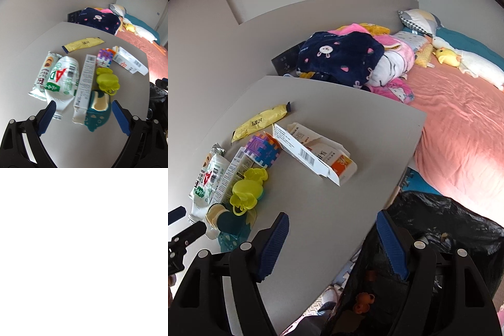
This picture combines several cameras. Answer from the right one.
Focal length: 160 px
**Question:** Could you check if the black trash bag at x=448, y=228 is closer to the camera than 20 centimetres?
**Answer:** No

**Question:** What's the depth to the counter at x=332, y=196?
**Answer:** 20 centimetres

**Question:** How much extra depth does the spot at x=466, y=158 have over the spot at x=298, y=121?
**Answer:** 24 centimetres

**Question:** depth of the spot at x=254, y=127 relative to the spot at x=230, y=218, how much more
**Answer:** 10 centimetres

